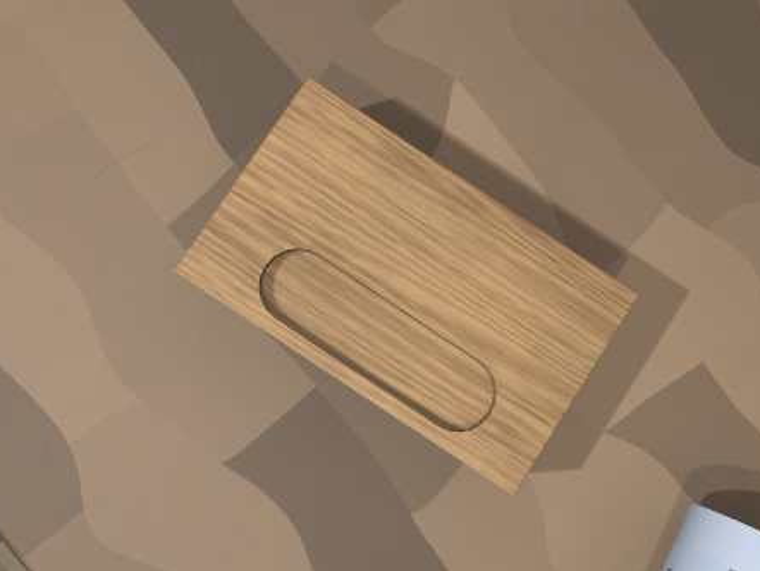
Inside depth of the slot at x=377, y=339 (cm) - 0.6 cm
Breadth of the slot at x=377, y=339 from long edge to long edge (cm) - 2.5 cm
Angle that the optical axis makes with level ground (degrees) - 83°
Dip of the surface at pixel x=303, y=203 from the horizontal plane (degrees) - 0°
